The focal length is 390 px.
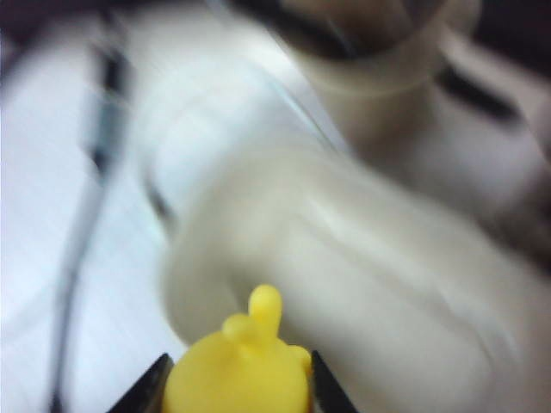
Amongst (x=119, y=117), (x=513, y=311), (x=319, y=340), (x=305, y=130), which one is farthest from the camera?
(x=119, y=117)

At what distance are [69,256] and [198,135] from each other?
12.3 cm

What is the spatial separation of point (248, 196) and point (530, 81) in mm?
168

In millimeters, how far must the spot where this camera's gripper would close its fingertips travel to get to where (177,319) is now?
149

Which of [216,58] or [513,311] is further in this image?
[216,58]

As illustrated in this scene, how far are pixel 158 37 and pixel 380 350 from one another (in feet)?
0.874

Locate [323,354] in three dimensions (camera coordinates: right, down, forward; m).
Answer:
(0.022, 0.079, 0.206)

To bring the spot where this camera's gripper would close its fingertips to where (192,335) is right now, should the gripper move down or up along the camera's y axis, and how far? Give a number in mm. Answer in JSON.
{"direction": "down", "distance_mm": 38}

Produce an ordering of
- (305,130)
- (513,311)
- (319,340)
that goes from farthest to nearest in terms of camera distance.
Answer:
(305,130) → (319,340) → (513,311)

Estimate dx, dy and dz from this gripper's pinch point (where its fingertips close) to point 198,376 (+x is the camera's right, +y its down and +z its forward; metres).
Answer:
(-0.008, -0.002, -0.016)

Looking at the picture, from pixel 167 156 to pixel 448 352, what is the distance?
206 mm

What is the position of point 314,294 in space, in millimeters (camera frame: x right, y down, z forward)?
(19, 49, 214)

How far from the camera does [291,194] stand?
0.763 feet

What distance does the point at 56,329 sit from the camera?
261mm

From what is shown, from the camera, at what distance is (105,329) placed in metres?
0.250

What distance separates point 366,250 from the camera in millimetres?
212

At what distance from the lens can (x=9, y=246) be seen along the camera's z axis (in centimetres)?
29.2

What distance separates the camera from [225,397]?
7.7 centimetres

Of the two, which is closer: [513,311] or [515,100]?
[513,311]

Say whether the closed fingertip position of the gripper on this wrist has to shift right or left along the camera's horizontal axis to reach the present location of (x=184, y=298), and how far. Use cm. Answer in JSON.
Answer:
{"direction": "left", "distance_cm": 4.8}

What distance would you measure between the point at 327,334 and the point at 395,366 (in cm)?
3.6

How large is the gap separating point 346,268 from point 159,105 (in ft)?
0.581

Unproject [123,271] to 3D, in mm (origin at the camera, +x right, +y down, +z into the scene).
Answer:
(-103, 43, 257)

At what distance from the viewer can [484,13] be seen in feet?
0.738

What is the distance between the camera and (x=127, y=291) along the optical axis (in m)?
0.252

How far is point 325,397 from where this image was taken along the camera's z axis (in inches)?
3.18

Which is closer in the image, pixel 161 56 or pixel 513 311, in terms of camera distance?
pixel 513 311
